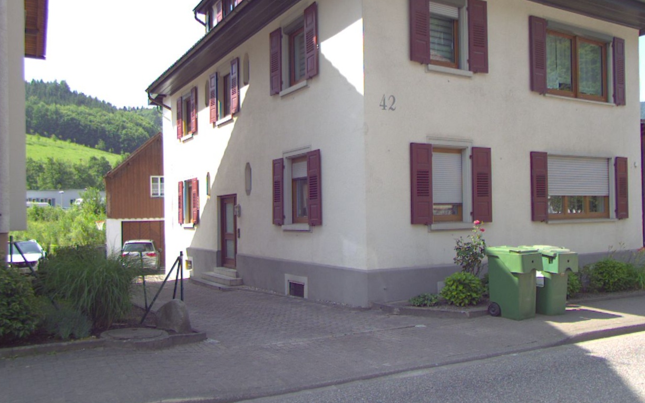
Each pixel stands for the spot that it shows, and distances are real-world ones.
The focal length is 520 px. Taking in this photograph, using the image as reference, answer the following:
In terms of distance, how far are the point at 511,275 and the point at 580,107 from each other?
681 centimetres

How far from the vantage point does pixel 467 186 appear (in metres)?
10.9

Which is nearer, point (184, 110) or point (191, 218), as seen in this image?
point (191, 218)

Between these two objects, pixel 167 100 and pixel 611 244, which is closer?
pixel 611 244

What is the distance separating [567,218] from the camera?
501 inches

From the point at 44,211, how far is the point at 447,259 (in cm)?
7291

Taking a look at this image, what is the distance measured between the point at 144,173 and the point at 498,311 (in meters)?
24.0

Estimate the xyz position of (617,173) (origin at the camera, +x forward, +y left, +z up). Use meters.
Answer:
(13.92, -7.48, 0.68)

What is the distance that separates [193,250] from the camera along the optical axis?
56.1 feet

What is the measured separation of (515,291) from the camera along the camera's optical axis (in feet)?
27.0

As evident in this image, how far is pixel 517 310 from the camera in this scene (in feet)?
27.1

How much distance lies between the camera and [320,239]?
1058cm

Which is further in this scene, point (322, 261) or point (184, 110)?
point (184, 110)

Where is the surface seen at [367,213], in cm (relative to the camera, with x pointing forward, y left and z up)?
(954, -80, -21)

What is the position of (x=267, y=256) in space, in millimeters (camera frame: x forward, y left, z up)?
(12571, 1361, -1293)

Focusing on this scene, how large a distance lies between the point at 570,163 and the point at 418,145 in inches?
199

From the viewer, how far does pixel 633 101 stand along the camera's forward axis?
1455 centimetres

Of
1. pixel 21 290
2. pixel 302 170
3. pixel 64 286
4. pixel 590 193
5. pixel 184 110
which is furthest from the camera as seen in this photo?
pixel 184 110

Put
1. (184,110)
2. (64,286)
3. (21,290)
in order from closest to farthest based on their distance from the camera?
1. (21,290)
2. (64,286)
3. (184,110)

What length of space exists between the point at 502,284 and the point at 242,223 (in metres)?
7.44

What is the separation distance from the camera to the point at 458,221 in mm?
10712

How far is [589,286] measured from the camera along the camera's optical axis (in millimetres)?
11063

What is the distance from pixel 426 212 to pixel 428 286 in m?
1.37
